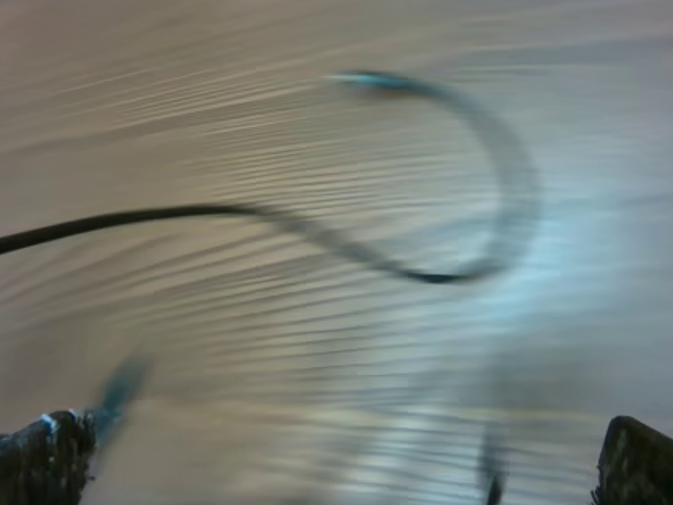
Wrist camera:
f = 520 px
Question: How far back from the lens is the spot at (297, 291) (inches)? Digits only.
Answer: 13.6

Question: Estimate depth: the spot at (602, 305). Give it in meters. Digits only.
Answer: 0.280

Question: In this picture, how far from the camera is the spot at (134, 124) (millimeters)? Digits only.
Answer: 413

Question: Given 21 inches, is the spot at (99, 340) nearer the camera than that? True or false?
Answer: True.

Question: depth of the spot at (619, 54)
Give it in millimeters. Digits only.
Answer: 294

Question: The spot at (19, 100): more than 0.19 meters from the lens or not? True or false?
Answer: True.

